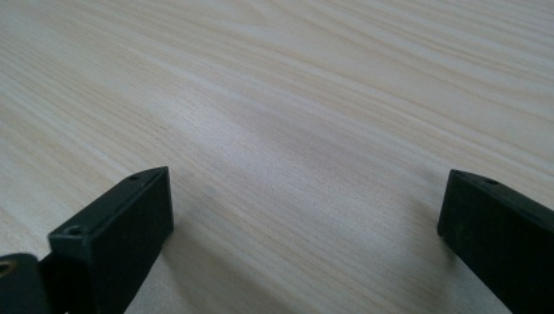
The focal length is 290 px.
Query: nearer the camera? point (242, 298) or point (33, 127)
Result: point (242, 298)
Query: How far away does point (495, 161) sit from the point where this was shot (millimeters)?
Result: approximately 110 mm
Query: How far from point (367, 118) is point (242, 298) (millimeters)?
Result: approximately 84 mm
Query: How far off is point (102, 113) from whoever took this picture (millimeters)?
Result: approximately 120 mm
